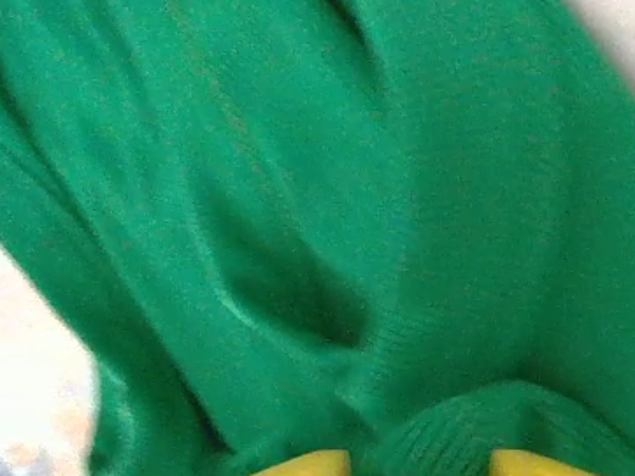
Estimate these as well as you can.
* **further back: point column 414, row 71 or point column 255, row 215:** point column 255, row 215
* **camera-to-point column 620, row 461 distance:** 4.1 in
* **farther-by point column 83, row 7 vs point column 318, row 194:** 1.9 in
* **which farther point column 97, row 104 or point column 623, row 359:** point column 97, row 104
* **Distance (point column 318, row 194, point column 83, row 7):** 3.7 in
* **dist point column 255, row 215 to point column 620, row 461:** 3.4 in
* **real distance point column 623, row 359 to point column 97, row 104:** 6.1 in
